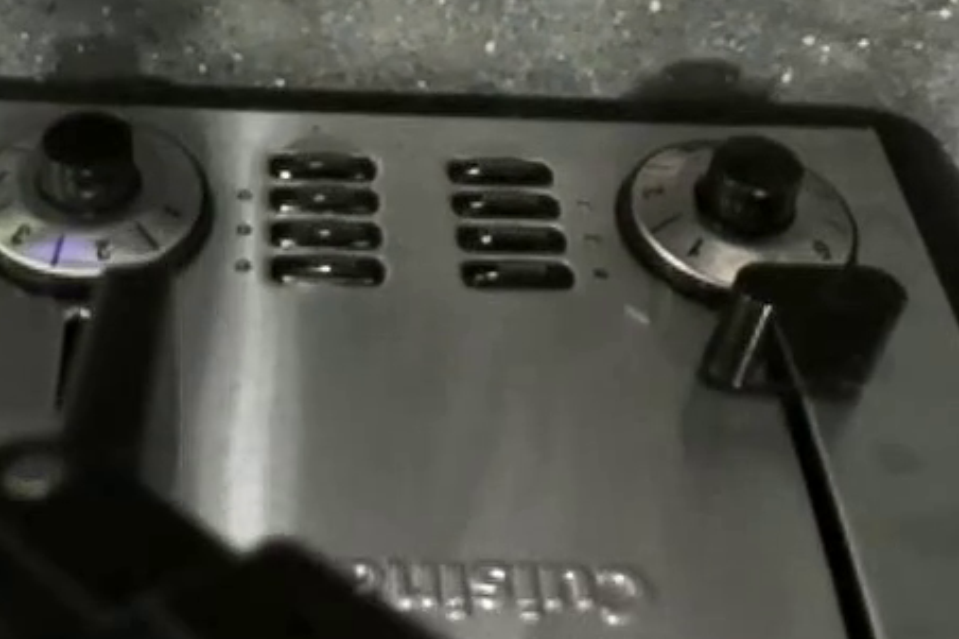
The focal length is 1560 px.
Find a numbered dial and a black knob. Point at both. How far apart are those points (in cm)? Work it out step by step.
Numbered dial: at (733, 204), depth ≈ 32.2 cm
Black knob: at (90, 179), depth ≈ 31.4 cm
Gap across the image ≈ 13.2 cm
Depth gap = 32.2 - 31.4 = 0.8 cm
Straight-line distance = √(gap across the image² + depth gap²) = √(13.2² + 0.8²) = 13.2 cm
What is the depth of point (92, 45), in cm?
35.9
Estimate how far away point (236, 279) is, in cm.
31.7
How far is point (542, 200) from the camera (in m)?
0.34
